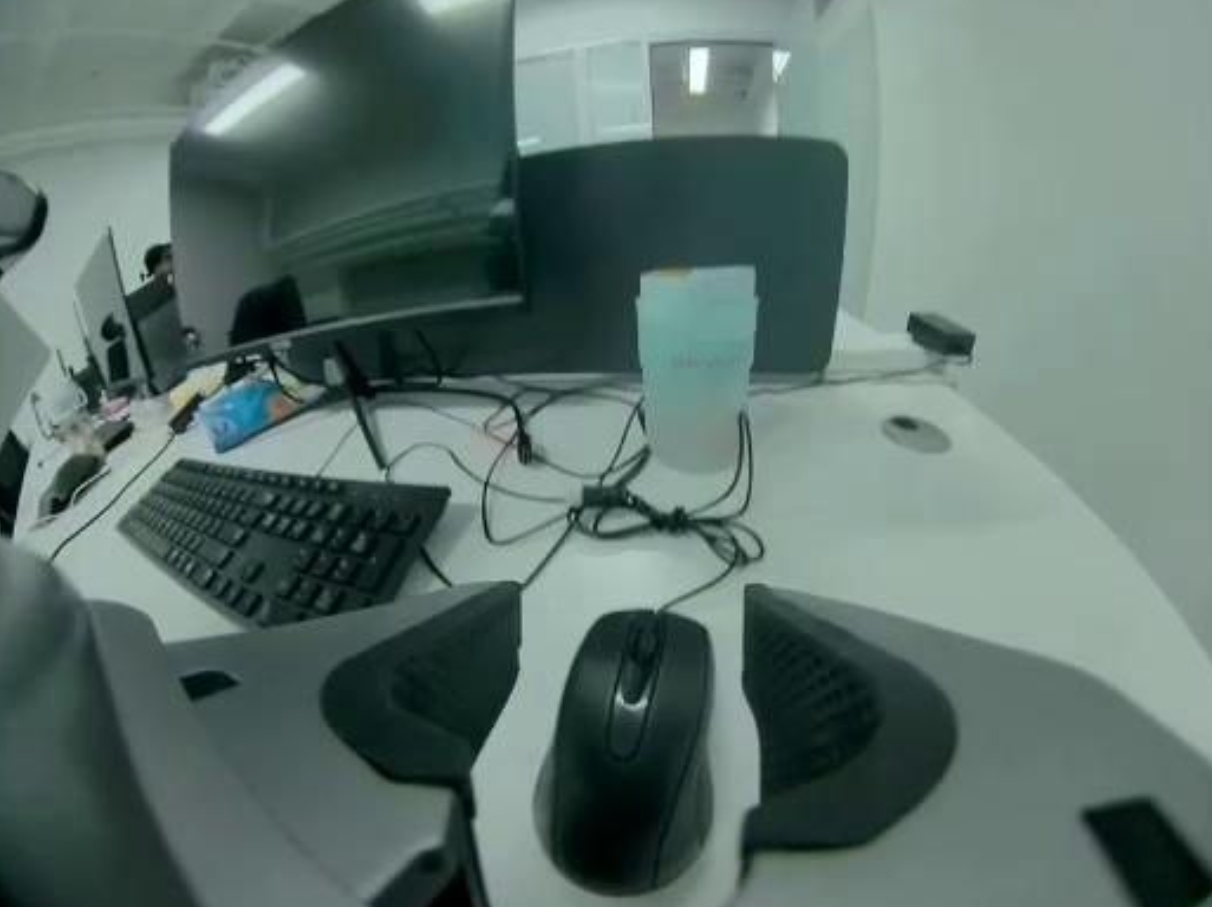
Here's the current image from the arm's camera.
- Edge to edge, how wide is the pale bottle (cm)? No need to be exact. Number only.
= 7
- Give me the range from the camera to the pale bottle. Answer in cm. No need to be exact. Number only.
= 22
